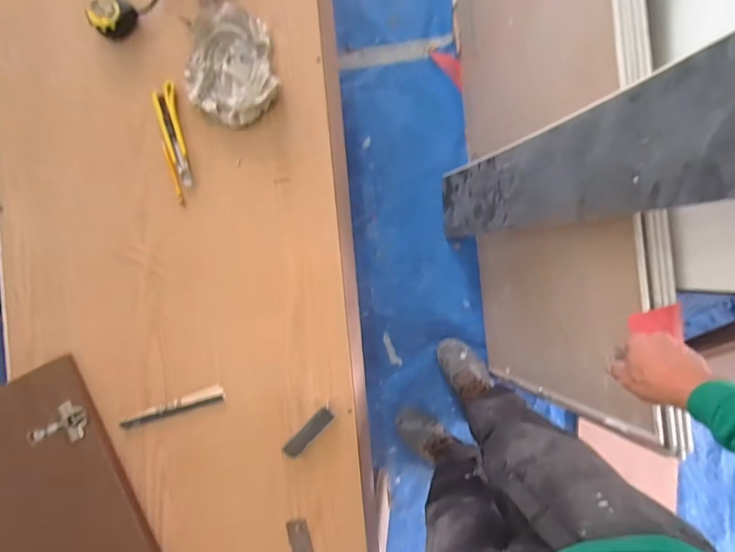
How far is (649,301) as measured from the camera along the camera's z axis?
69.9 centimetres

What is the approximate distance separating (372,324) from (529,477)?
0.761 m

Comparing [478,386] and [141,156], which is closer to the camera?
[141,156]

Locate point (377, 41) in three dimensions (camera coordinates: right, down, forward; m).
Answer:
(0.031, -0.716, 1.332)

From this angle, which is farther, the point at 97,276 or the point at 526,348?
the point at 526,348

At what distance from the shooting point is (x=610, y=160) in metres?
0.670

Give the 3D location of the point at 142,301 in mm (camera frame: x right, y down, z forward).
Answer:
(-393, 45, 766)

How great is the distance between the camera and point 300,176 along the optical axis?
728 millimetres

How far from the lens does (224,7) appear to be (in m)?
0.709

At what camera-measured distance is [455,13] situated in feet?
4.220

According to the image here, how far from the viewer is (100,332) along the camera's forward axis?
76.5 centimetres

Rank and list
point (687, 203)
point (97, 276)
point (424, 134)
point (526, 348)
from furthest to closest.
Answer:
point (424, 134) → point (526, 348) → point (97, 276) → point (687, 203)

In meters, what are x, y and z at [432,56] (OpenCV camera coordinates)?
(0.195, -0.661, 1.309)

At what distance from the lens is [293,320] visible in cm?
74.1

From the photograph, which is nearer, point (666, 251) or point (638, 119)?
point (638, 119)

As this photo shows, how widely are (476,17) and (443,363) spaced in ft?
3.188

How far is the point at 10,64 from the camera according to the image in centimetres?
79.1

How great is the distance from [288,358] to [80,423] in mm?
369

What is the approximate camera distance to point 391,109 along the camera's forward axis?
1344 millimetres

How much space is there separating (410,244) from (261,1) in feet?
2.491

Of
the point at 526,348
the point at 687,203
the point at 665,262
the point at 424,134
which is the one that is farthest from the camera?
the point at 424,134

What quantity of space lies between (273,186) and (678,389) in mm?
634

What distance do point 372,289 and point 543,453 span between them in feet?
2.497
